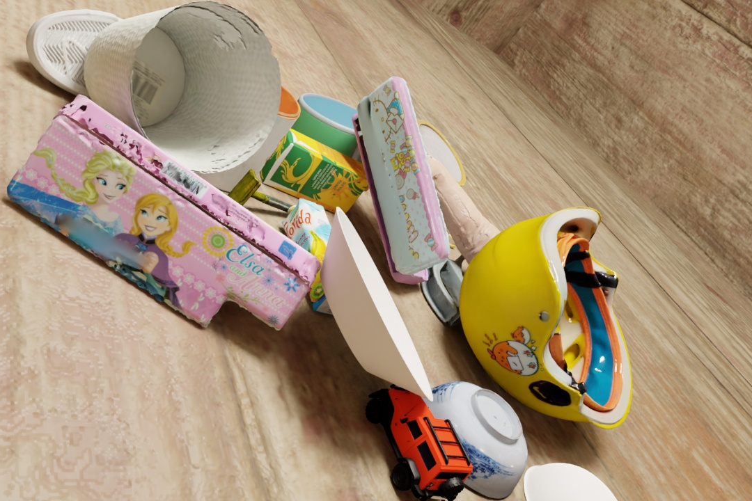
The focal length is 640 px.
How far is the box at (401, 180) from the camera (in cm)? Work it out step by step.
Endpoints: (376, 88), (426, 280)
Real span ≈ 22.4 cm
Apparent span = √((426 - 376)² + (280 - 88)²) = 198 px
Distance from the camera = focal length × real span / apparent span = 640 × 22.4 / 198 = 72.4 cm
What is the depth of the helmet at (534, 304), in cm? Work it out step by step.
Endpoints: (567, 207), (567, 420)
Real span ≈ 23.3 cm
Apparent span = 420 - 207 = 213 px
Distance from the camera = focal length × real span / apparent span = 640 × 23.3 / 213 = 70.0 cm
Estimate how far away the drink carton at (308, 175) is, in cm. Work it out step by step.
Endpoints: (272, 154), (359, 196)
Real span ≈ 11.4 cm
Apparent span = √((359 - 272)² + (196 - 154)²) = 97 px
Distance from the camera = focal length × real span / apparent span = 640 × 11.4 / 97 = 75.2 cm
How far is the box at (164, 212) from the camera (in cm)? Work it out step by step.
Endpoints: (39, 139), (292, 313)
Real span ≈ 23.7 cm
Apparent span = √((292 - 39)² + (313 - 139)²) = 307 px
Distance from the camera = focal length × real span / apparent span = 640 × 23.7 / 307 = 49.4 cm
